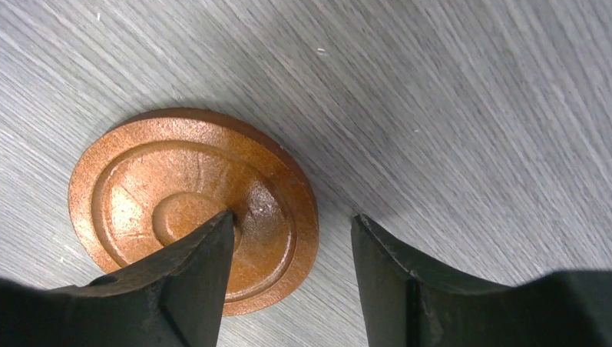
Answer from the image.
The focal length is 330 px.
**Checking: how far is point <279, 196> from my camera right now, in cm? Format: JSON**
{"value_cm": 13.7}

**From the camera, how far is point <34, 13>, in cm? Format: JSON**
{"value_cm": 11.2}

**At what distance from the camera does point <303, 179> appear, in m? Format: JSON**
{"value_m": 0.138}

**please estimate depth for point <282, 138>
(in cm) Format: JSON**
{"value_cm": 13.3}

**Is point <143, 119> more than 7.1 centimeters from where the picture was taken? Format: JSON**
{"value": true}

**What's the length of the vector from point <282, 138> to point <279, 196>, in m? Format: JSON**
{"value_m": 0.024}

